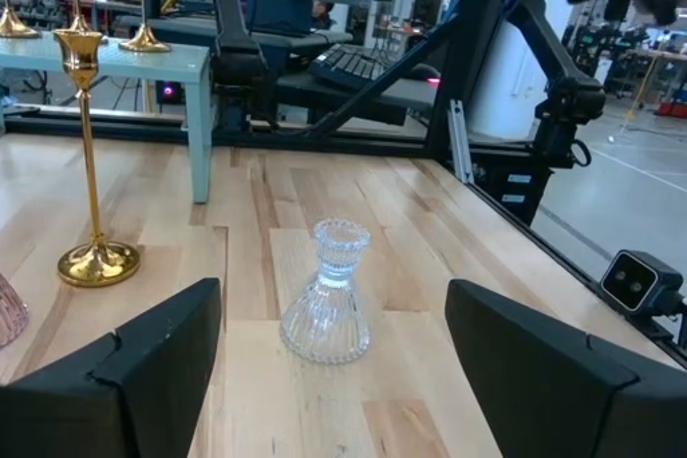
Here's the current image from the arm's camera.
How far left/right must the TCP travel to sit in line with the gold candle holder at pixel (101, 263)?
=> 0.173 m to the left
fingertips to the gold candle holder at pixel (101, 263), forward component along the gripper's pointing direction only?
=> Around 0.227 m
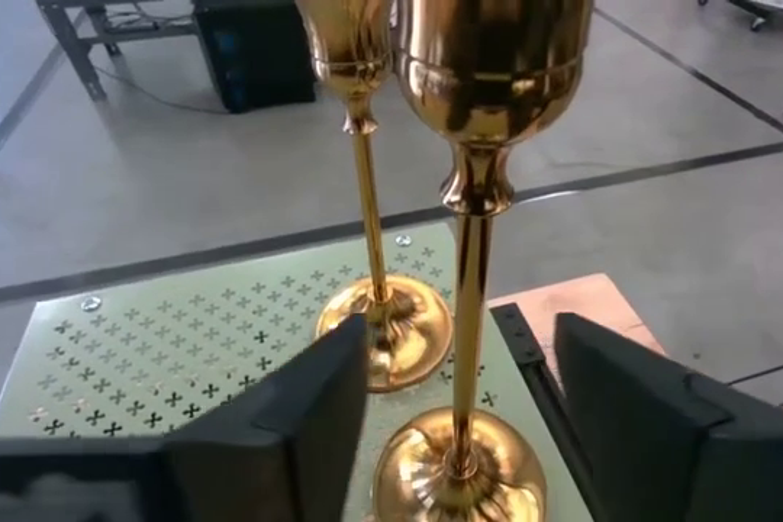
How far left/right must the TCP travel to sit in line with the gold candle stick holder at pixel (403, 306)?
=> 0.022 m to the left
fingertips to the gold candle stick holder at pixel (403, 306), forward component along the gripper's pointing direction only?
=> Around 0.112 m
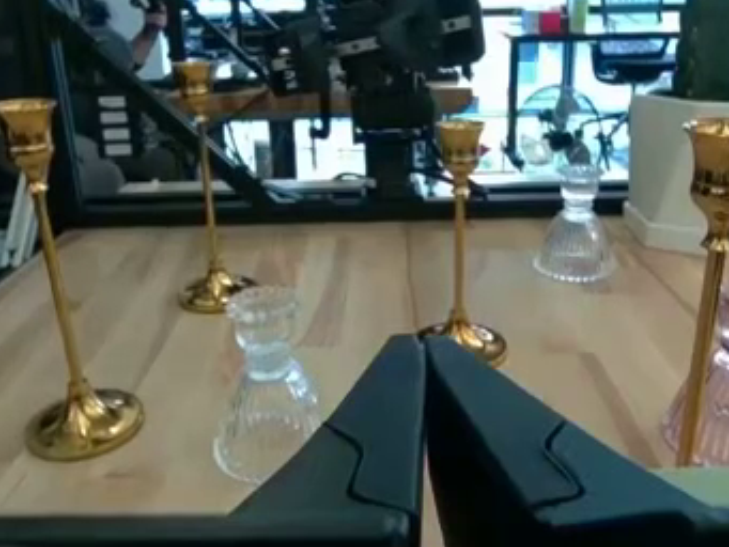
How far left/right must the TCP travel to sit in line with the tall gold holder at pixel (88, 422)?
=> 0.173 m to the left
fingertips to the tall gold holder at pixel (88, 422), forward component along the gripper's pointing direction only?
=> Around 0.247 m
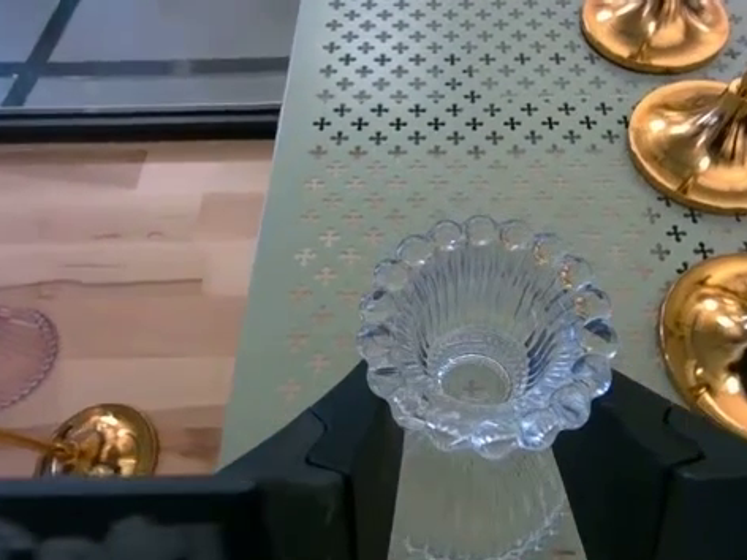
How far left/right must the TCP travel to sit in line with the gold candle stick holder at pixel (660, 37)?
=> 0.091 m to the right
fingertips to the gold candle stick holder at pixel (660, 37), forward component along the gripper's pointing direction only?
=> Around 0.159 m
